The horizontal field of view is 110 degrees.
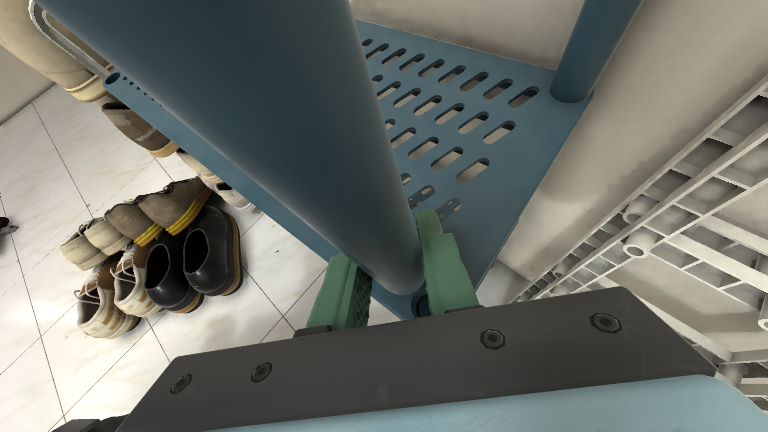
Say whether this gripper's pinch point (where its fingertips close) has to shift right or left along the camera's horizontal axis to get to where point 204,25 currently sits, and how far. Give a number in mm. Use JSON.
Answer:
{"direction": "left", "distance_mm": 20}

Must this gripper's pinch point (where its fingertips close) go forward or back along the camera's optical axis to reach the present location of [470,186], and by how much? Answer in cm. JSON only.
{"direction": "forward", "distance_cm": 3.7}

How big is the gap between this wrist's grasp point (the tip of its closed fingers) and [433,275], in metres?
0.059

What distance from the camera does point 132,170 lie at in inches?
44.13

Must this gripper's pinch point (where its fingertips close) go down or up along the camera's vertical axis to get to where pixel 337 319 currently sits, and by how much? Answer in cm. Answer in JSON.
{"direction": "down", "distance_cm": 2.5}

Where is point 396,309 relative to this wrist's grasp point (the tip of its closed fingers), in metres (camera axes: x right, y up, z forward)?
(0.002, -0.048, 0.015)

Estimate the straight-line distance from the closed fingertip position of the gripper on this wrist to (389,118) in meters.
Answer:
0.120

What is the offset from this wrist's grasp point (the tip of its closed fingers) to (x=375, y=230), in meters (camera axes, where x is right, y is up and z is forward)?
(-0.008, 0.005, -0.088)

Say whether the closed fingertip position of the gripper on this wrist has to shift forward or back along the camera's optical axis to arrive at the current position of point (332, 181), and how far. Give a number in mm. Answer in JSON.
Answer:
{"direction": "back", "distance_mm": 109}

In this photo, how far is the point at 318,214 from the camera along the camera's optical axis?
0.052 m

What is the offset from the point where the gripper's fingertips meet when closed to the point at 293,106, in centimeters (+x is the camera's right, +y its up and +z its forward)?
(-1.6, 2.1, -12.2)

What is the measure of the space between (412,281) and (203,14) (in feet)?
0.379

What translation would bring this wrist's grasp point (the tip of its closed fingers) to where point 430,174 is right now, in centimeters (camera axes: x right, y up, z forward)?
(2.8, 3.9, 4.8)

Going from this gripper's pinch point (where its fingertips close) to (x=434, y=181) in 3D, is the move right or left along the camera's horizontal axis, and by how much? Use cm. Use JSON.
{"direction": "right", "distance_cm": 3.0}

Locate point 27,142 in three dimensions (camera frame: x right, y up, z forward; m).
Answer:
(-1.806, 0.372, 1.386)

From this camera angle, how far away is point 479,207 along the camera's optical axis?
0.598 feet

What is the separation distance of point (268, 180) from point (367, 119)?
1.8 centimetres

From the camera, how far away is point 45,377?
81.5cm

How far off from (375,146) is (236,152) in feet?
0.068

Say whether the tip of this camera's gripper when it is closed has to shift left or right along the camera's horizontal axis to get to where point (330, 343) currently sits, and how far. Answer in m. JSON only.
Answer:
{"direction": "left", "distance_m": 0.018}
